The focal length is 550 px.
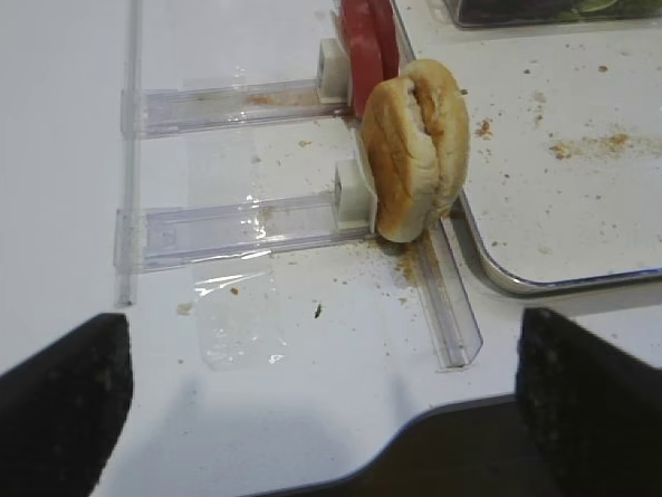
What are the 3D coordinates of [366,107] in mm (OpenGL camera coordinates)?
(20, 80, -308)

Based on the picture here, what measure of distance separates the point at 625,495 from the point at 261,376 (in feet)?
0.703

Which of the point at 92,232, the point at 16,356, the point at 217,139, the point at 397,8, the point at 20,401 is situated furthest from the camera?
the point at 397,8

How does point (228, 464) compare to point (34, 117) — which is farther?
point (34, 117)

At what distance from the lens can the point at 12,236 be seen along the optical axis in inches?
12.51

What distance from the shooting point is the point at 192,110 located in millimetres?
374

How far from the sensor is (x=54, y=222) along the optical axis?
324 mm

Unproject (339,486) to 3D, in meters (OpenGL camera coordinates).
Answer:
(0.004, -0.110, -0.262)

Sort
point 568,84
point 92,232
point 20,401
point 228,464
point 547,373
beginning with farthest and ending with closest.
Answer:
point 568,84, point 92,232, point 228,464, point 547,373, point 20,401

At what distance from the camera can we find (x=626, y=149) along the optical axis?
366 mm

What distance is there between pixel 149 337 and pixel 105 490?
0.239 feet

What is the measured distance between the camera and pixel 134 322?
0.294 metres

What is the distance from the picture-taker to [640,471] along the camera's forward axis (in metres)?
0.081

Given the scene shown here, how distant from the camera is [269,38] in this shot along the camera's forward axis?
0.415 m

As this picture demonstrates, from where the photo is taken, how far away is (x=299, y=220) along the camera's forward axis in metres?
0.331

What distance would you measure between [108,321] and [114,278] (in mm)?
210

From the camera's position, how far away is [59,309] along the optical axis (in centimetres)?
29.6

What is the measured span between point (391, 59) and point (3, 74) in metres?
0.278

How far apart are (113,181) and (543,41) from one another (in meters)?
0.331

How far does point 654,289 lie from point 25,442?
32.7 centimetres

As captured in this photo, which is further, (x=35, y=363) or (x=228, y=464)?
(x=228, y=464)

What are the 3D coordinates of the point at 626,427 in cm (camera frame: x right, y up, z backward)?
(4.4, -2.7, -8.5)
